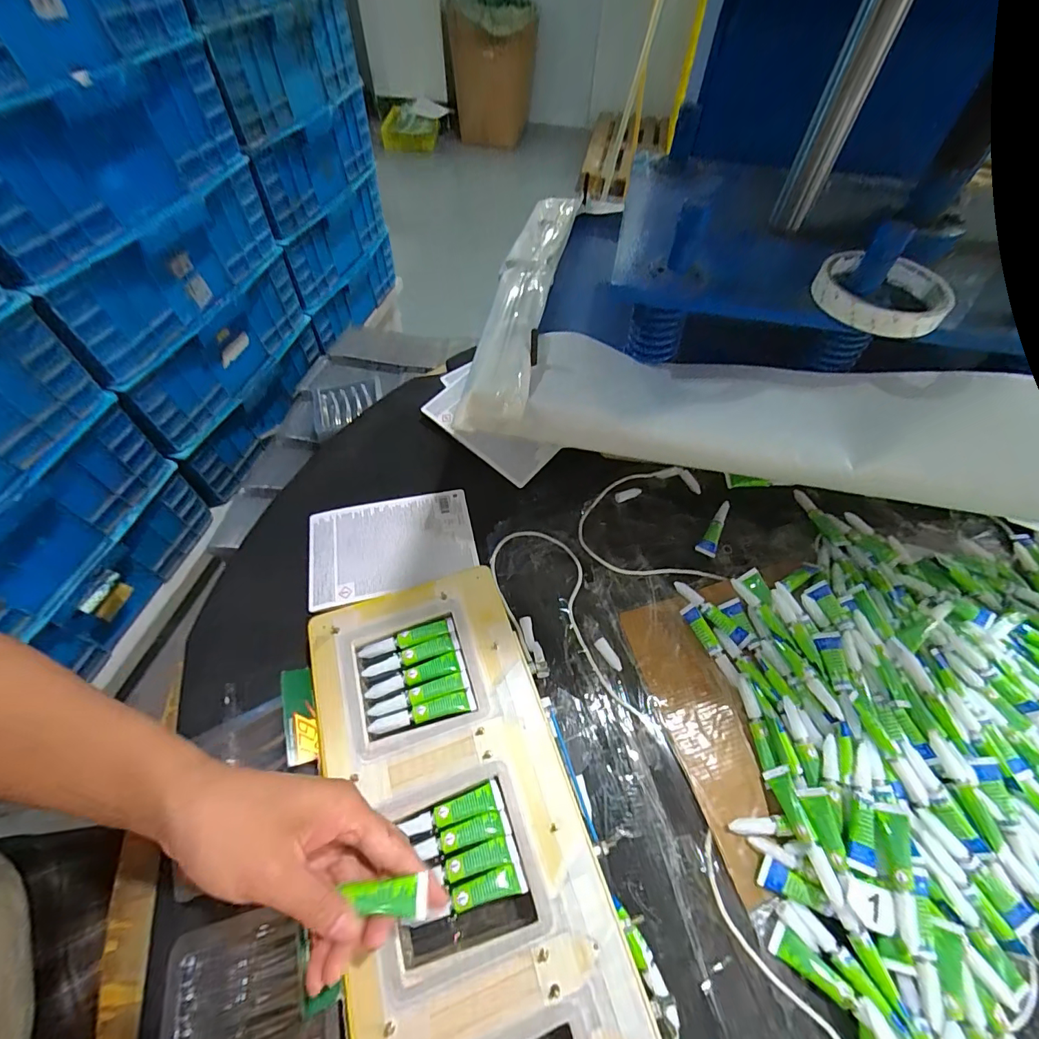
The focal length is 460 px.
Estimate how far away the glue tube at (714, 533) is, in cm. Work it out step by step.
Edge pixels: (729, 501), (701, 555)
Physical size: about 6.5 cm
Size in the image = sqrt((729 - 701)^2 + (555 - 501)^2) = 61 px
Depth = focal length * physical size / size in the image = 460 * 6.5 / 61 = 49.0 cm
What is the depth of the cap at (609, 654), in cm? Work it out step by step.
Edge pixels: (596, 639), (621, 671)
Physical size: about 3.7 cm
Size in the image = sqrt((621 - 596)^2 + (671 - 639)^2) = 41 px
Depth = focal length * physical size / size in the image = 460 * 3.7 / 41 = 41.5 cm
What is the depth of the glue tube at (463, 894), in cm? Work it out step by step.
Edge pixels: (410, 924), (525, 887)
Physical size: about 8.1 cm
Size in the image = sqrt((525 - 410)^2 + (924 - 887)^2) = 121 px
Depth = focal length * physical size / size in the image = 460 * 8.1 / 121 = 30.8 cm
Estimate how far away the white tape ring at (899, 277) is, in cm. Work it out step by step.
Edge pixels: (812, 282), (952, 310)
Physical size: about 10.5 cm
Size in the image = sqrt((952 - 812)^2 + (310 - 282)^2) = 143 px
Depth = focal length * physical size / size in the image = 460 * 10.5 / 143 = 33.8 cm
